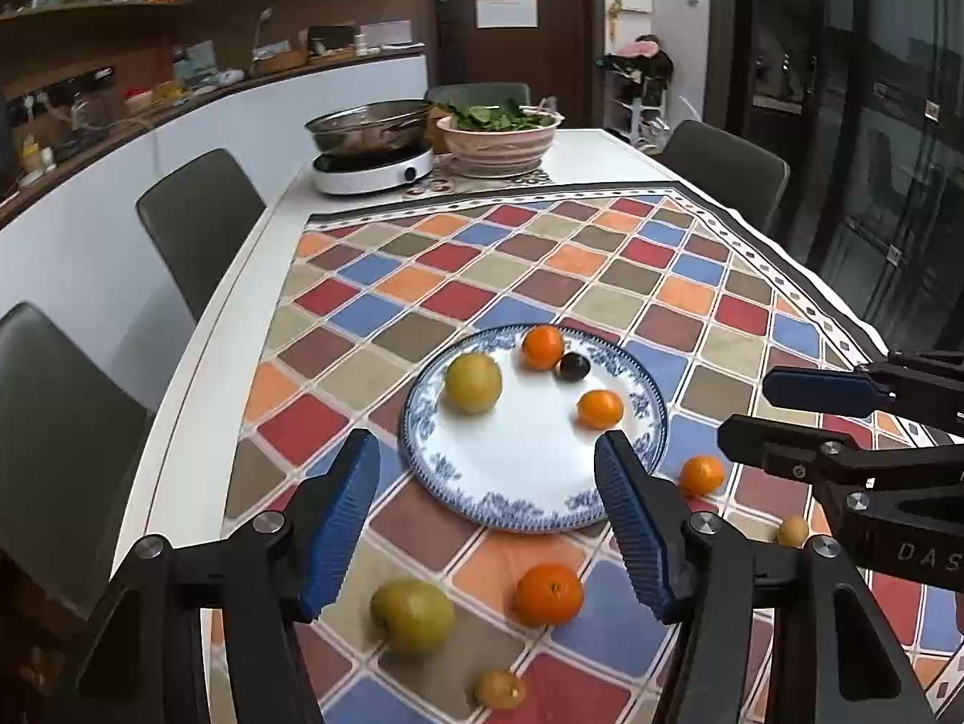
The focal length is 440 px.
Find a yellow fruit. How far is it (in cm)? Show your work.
Position in the image: (474, 381)
Endpoints: (473, 353), (473, 413)
Apparent size = 413 - 353 = 60 px
Actual size ≈ 4.8 cm
Distance from the camera = focal length × actual size / apparent size = 440 × 4.8 / 60 = 35.2 cm
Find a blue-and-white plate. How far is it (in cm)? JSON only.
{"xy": [513, 467], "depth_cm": 31.5}
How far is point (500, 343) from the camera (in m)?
0.418
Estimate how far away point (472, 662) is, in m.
0.204
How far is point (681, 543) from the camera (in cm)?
6.6
